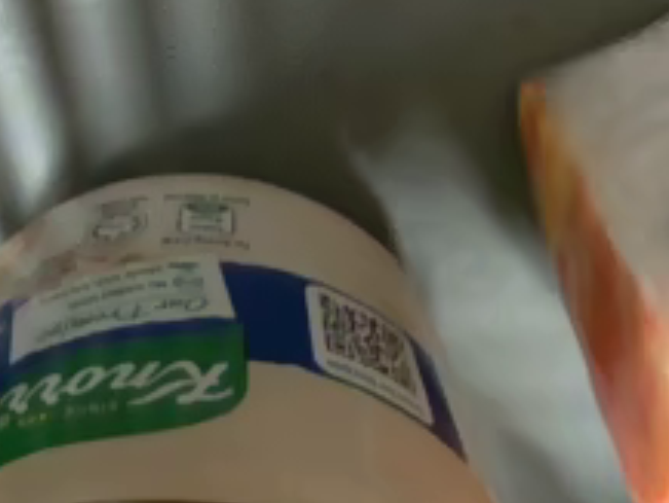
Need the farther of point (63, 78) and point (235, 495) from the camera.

point (63, 78)

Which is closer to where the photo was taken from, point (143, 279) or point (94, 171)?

point (143, 279)

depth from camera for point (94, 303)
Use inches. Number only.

3.5

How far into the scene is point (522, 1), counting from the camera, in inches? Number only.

4.7

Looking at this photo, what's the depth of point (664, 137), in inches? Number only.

4.2

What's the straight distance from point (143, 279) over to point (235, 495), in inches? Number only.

1.1

